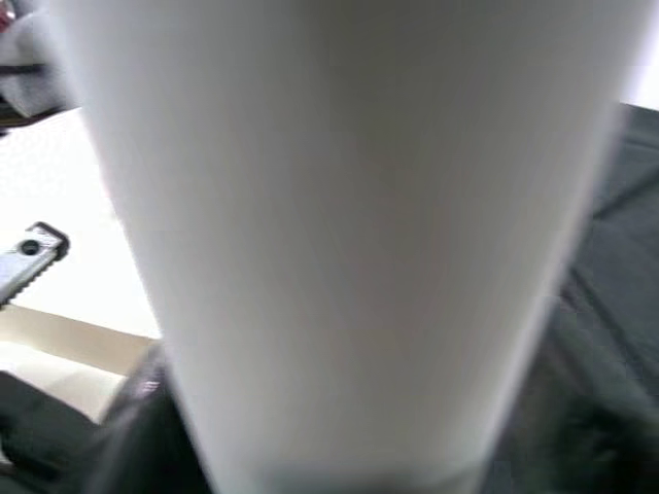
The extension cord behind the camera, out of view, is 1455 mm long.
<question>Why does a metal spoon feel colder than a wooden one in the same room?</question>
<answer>Metal conducts heat away from your hand faster than wood does.</answer>
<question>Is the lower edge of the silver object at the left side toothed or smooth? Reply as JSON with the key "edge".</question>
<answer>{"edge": "toothed"}</answer>
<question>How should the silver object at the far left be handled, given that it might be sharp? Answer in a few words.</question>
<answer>Carefully, avoiding its ends</answer>
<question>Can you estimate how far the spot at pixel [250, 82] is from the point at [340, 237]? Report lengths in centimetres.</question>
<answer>1.8 centimetres</answer>
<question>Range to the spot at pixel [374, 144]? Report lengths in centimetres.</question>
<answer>4.0 centimetres</answer>
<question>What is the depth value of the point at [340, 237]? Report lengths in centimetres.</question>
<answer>4.5 centimetres</answer>
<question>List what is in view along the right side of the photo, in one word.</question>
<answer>Fabric</answer>
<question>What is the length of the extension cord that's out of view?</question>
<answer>The extension cord is 1455 mm long.</answer>
